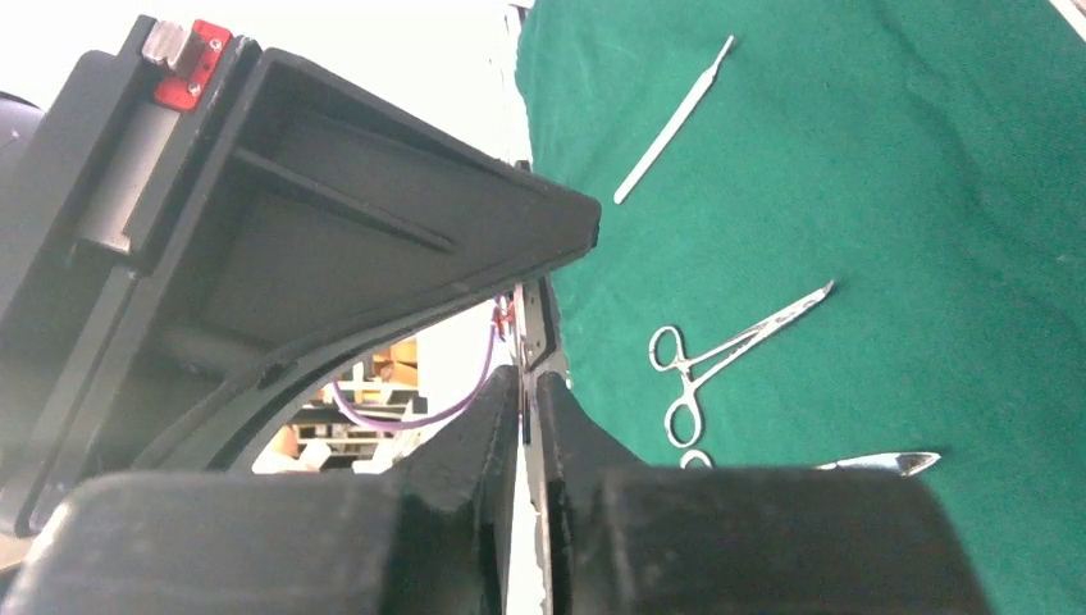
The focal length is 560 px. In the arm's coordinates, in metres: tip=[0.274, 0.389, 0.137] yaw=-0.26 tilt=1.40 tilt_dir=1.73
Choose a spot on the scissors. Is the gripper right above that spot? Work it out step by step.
Scissors: at (775, 323)
Where the gripper would land: (525, 381)
Error right in the picture ~ -0.026 m (measured in the arm's xy plane; from this camera angle, the point appears right of the landing spot)
Error up in the picture ~ 0.032 m
Picture right, in the arm's axes = (cos(yaw), sin(yaw)) = (cos(-0.26), sin(-0.26)) = (0.966, -0.257)
Picture up, in the arm's axes = (-sin(yaw), cos(yaw)) = (0.257, 0.966)
Move = error right * picture right + error up * picture up = -0.026 * (0.966, -0.257) + 0.032 * (0.257, 0.966) = (-0.017, 0.038) m
New position = tip + move = (0.274, 0.389) + (-0.017, 0.038) = (0.257, 0.427) m
Distance to move = sqrt((-0.017)**2 + 0.038**2) = 0.042 m
Lined up (within 0.02 m)? 0.042 >= 0.02, so no
